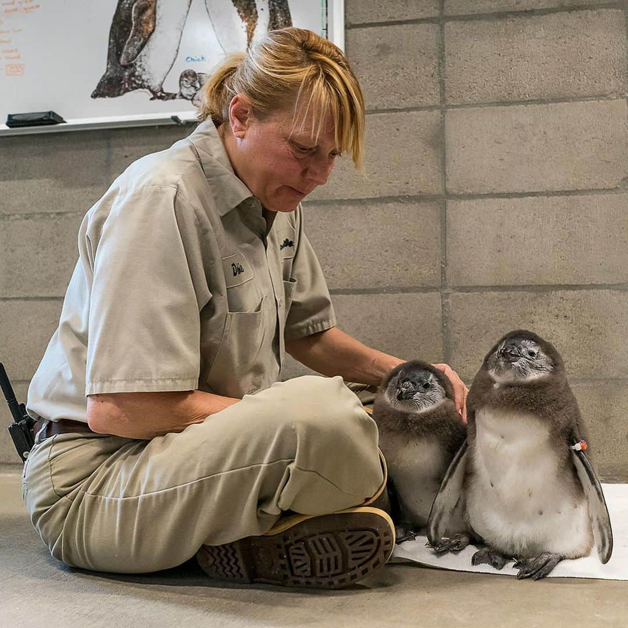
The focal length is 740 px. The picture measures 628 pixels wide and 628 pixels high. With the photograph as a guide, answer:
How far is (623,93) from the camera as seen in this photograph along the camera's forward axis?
2201mm

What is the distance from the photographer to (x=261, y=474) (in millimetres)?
1249

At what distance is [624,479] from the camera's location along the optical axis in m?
2.20

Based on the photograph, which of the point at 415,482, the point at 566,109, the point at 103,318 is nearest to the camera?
the point at 103,318

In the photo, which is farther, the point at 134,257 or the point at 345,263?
the point at 345,263

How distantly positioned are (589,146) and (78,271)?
1543mm

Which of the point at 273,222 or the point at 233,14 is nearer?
the point at 273,222

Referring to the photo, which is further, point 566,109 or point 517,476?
point 566,109

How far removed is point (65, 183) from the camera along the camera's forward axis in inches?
98.5

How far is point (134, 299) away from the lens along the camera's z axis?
1278 mm

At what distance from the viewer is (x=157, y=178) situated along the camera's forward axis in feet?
4.50

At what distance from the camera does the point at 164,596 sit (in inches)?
50.8

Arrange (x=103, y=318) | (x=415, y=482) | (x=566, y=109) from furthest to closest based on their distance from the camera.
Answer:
(x=566, y=109) → (x=415, y=482) → (x=103, y=318)

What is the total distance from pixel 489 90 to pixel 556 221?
1.48ft

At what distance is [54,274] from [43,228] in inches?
6.3

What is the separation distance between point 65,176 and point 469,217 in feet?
4.42

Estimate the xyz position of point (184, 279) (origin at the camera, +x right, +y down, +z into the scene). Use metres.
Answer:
(-0.23, -0.06, 1.33)

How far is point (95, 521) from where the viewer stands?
136cm

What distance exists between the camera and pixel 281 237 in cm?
183

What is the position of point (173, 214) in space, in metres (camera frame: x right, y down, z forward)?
(-0.25, -0.18, 1.34)

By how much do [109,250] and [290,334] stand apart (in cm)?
77

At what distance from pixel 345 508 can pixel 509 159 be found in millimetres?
1358

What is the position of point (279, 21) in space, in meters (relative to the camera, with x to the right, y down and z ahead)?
(-0.11, -0.92, 2.34)
